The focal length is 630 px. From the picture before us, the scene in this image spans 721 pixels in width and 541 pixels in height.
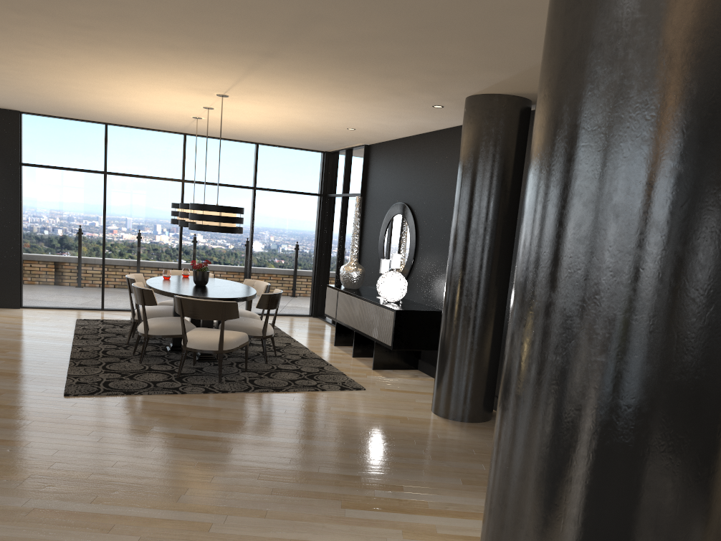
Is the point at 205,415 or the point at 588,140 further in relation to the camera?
the point at 205,415

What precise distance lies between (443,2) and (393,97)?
2429 mm

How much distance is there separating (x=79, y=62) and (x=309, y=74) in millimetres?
1983

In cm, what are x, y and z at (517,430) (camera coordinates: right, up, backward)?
(37, -38, -146)

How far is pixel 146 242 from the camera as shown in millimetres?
9701

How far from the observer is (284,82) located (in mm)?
5501

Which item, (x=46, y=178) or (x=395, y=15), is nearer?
(x=395, y=15)

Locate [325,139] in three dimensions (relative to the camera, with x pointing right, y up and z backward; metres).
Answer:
(-0.48, 1.81, -9.00)

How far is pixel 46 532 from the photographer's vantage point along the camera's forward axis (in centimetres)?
297

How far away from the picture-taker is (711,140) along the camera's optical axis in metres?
1.30

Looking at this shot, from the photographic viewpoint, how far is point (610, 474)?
1341mm

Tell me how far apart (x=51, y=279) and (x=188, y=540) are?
7.35 meters

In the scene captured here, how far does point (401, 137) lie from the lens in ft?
26.7

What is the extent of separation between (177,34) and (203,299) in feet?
8.86

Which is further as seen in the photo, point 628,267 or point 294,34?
point 294,34

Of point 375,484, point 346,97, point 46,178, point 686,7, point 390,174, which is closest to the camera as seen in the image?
point 686,7

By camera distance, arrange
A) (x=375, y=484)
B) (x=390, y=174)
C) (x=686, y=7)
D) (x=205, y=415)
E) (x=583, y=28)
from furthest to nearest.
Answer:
(x=390, y=174) → (x=205, y=415) → (x=375, y=484) → (x=583, y=28) → (x=686, y=7)

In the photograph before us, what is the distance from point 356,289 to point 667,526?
702 centimetres

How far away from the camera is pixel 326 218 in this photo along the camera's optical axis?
416 inches

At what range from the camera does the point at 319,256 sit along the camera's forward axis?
10.6 m

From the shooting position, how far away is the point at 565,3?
4.69 feet

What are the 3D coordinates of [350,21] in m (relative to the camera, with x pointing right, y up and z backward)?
(-0.06, 1.40, -3.73)

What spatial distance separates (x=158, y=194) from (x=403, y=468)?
6.90 m
